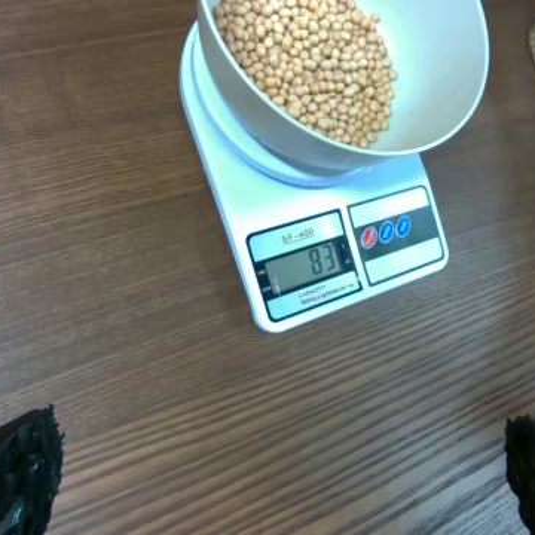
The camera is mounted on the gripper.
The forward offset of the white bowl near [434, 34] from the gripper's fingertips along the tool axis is 264mm.
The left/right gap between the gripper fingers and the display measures 9mm right.
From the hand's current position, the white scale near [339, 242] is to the right.
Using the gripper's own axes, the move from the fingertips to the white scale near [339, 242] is 28mm right, 49mm down and 215mm forward.
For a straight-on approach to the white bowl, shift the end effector 87mm right and 72mm up.
